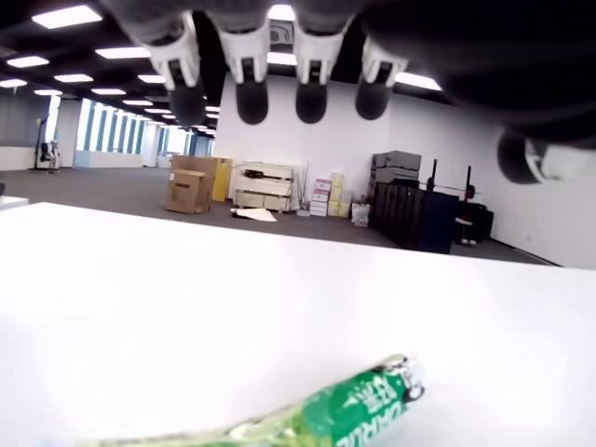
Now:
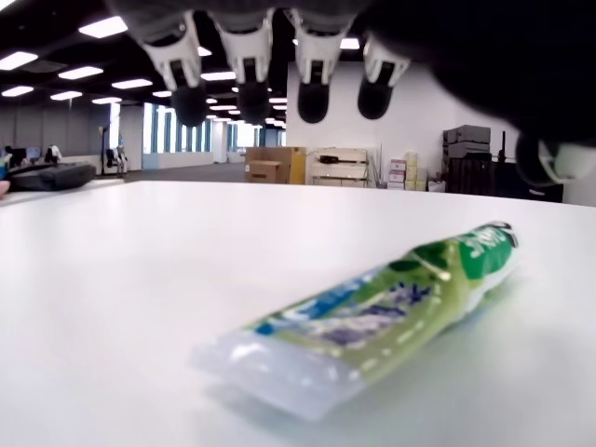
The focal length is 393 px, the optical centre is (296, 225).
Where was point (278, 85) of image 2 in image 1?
[213, 94]
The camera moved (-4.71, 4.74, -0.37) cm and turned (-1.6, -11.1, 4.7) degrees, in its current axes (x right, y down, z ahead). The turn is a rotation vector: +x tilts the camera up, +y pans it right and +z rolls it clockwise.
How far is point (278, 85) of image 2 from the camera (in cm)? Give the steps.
In image 1: (213, 94)
Lens distortion: too large to triangulate
Depth by eye ~ 497.8 cm
